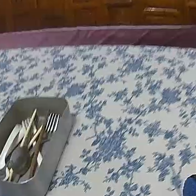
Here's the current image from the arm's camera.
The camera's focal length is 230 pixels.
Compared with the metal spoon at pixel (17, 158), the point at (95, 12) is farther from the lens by 39.1 inches.
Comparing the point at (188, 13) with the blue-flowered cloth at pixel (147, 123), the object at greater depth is the point at (188, 13).
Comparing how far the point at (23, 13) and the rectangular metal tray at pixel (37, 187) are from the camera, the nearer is the rectangular metal tray at pixel (37, 187).
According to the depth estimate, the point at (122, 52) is 28.8 inches from the camera.
